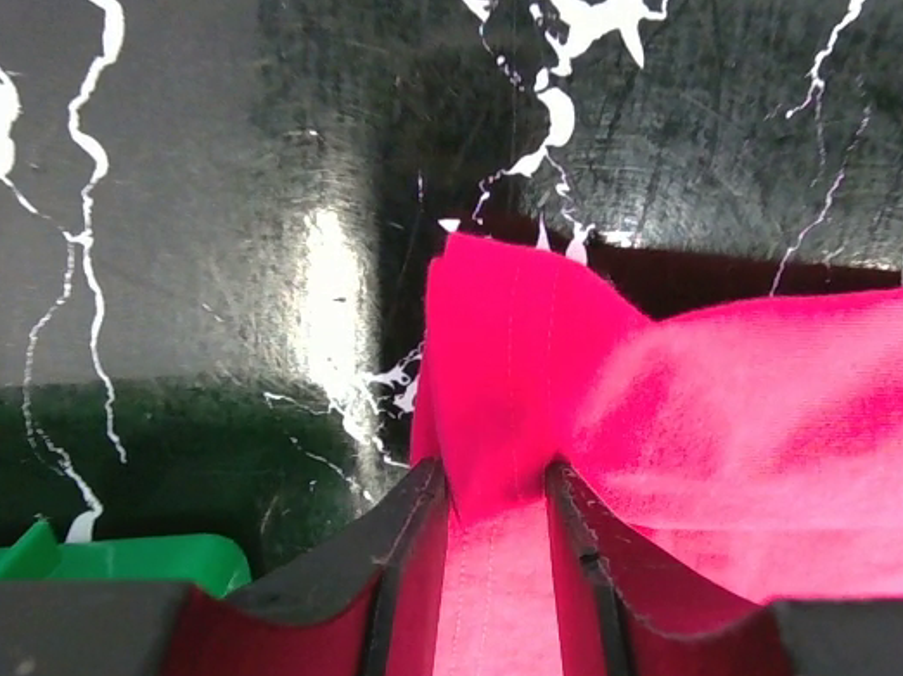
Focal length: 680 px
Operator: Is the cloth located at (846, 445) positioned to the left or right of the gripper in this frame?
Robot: Relative to my fingers, the cloth located at (846, 445) is on my right.
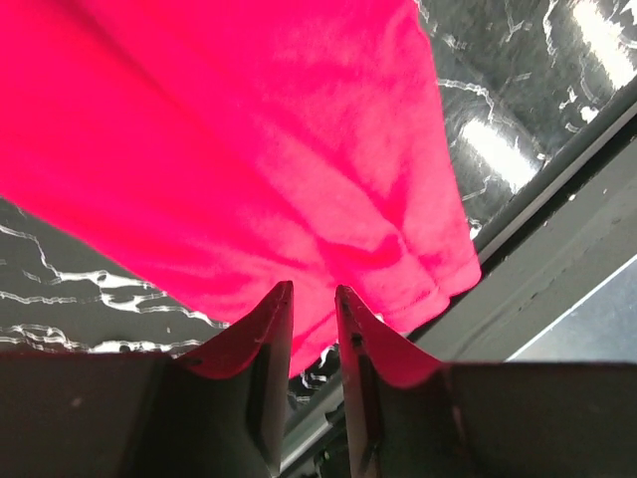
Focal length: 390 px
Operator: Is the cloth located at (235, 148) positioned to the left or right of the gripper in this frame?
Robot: Relative to my fingers, the cloth located at (235, 148) is on my left.
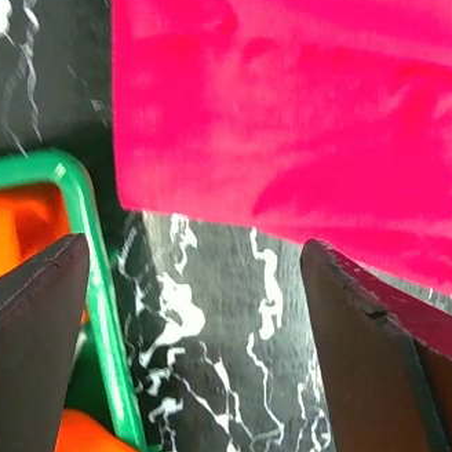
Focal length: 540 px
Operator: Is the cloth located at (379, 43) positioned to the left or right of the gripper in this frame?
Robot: Relative to my fingers, the cloth located at (379, 43) is on my right.
